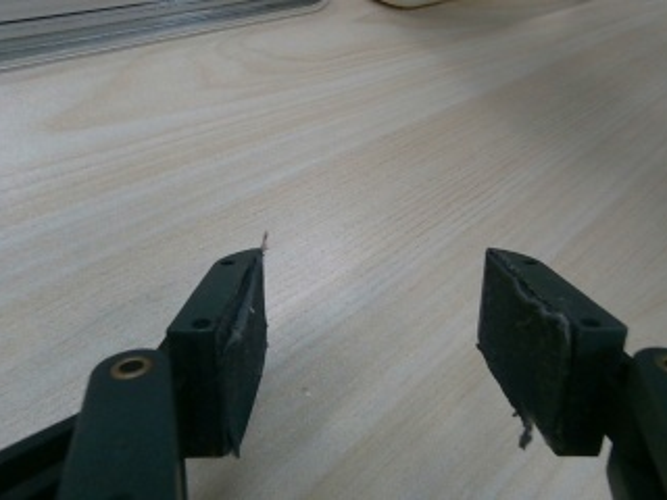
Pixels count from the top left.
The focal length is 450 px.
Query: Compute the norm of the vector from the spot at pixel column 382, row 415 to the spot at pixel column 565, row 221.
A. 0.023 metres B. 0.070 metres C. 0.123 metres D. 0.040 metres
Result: C
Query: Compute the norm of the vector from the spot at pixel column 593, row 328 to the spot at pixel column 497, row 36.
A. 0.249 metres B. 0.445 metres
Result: A
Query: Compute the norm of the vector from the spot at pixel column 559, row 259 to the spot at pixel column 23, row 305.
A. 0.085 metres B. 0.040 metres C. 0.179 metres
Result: C
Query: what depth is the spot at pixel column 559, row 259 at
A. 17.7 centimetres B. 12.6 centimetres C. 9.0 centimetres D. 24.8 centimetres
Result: A
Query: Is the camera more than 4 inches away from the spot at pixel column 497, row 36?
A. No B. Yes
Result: B
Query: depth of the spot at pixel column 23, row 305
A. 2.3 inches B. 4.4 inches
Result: B
